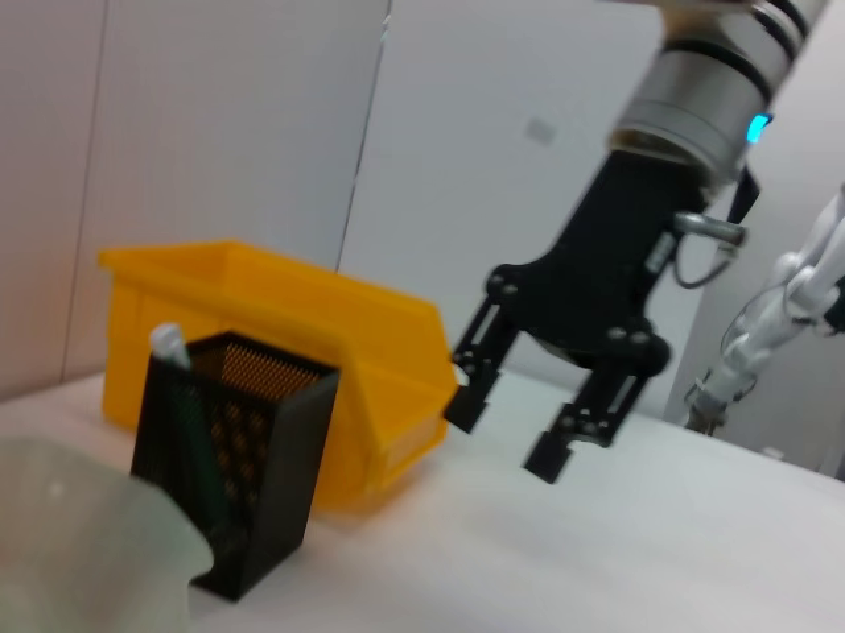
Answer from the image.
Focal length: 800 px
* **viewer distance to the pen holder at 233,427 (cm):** 37.3
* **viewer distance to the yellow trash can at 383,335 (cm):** 58.7
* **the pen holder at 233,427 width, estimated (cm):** 9.6
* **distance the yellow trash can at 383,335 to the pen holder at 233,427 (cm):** 22.6
